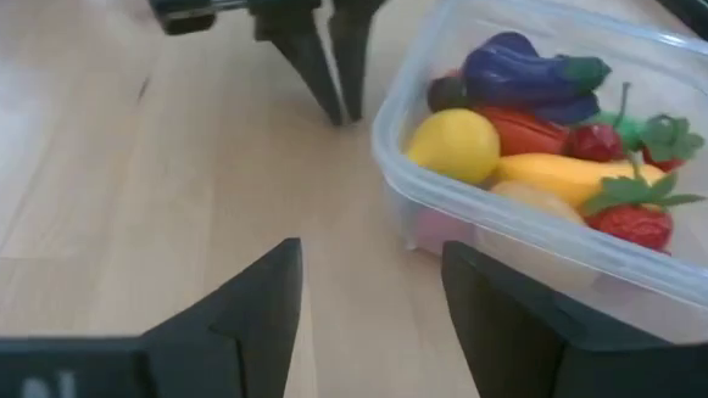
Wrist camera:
Camera-wise, the point at x=106, y=178 or the point at x=672, y=94, which is closer? Reply in plain English. That would be the point at x=106, y=178.
Now determine: the point at x=371, y=267 or the point at x=336, y=24, which is farther from the camera? Reply in plain English. Looks like the point at x=336, y=24.
How far does the camera sit from the Produce near x=535, y=146? Reply in plain English. About 0.223 m from the camera.
Distance of the point at x=127, y=171 relative to the Produce near x=535, y=146? Reply in plain English. They're about 0.228 m apart.
Depth comparison between the point at x=449, y=71 and the point at x=204, y=7: which is farther? Reply in plain English. It's the point at x=449, y=71.
I'd like the distance from the camera to the point at x=127, y=171. Reply in plain English. I'd estimate 0.215 m.
